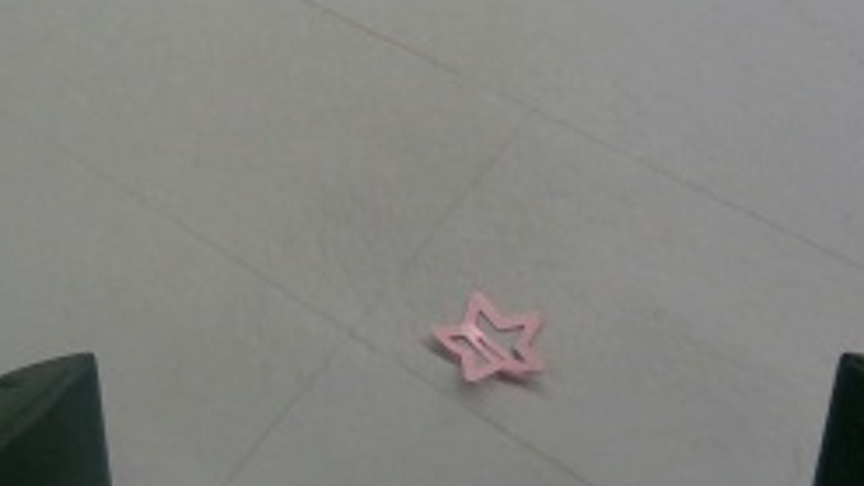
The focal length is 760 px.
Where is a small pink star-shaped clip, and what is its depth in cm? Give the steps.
Pixel: (487, 361)
Edge pixels: (439, 341), (540, 328)
Size in pixels = √((540 - 439)² + (341 - 328)²) = 102 px
Real size ≈ 2.7 cm
Depth = focal length × real size / size in pixels = 760 × 2.7 / 102 = 20.1 cm
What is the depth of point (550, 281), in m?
0.206
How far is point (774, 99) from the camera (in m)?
0.232
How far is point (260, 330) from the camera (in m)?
0.202
